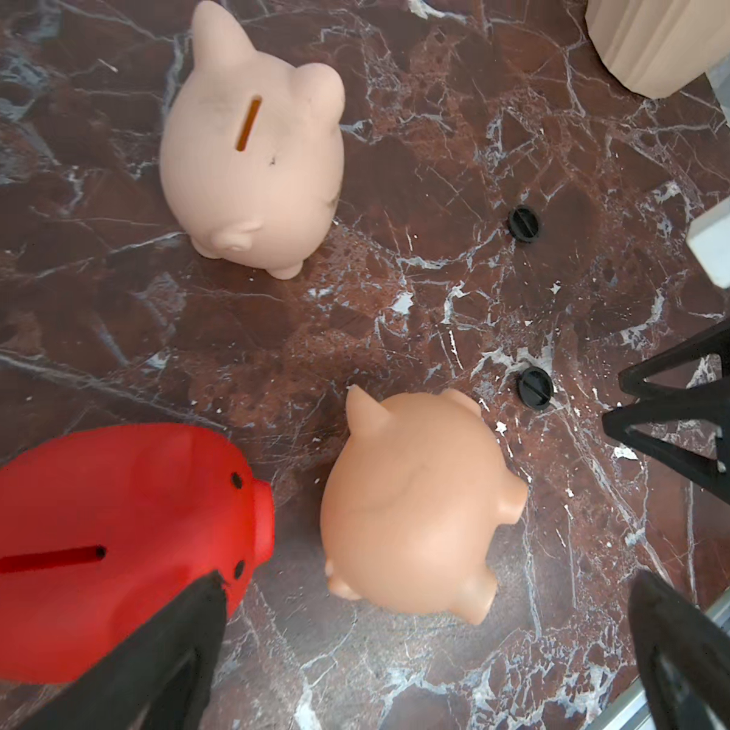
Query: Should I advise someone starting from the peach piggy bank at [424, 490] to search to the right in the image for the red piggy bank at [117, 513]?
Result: No.
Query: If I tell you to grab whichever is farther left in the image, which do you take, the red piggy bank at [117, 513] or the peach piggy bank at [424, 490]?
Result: The red piggy bank.
